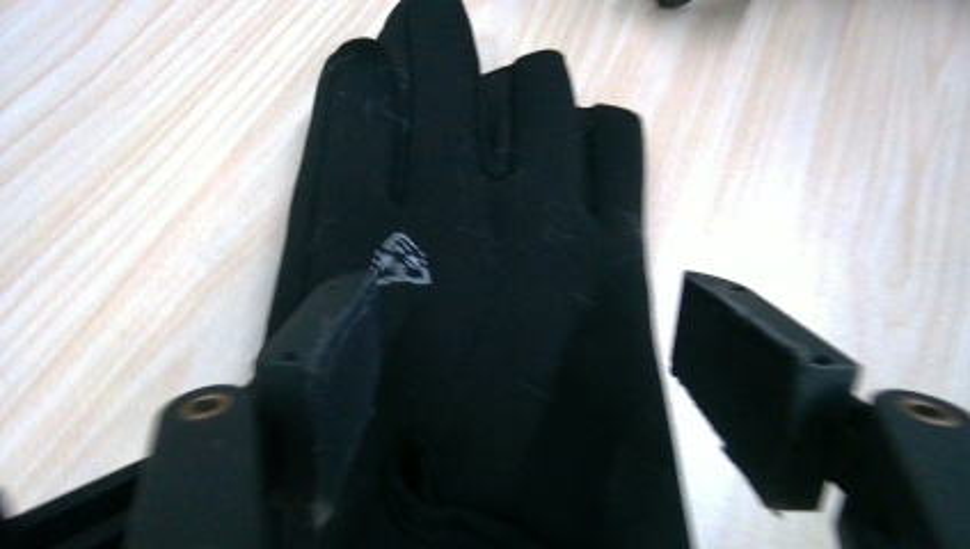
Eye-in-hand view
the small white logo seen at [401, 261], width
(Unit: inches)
0.6in

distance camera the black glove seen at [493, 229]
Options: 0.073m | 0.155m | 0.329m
0.155m

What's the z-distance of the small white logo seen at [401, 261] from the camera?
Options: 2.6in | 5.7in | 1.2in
5.7in

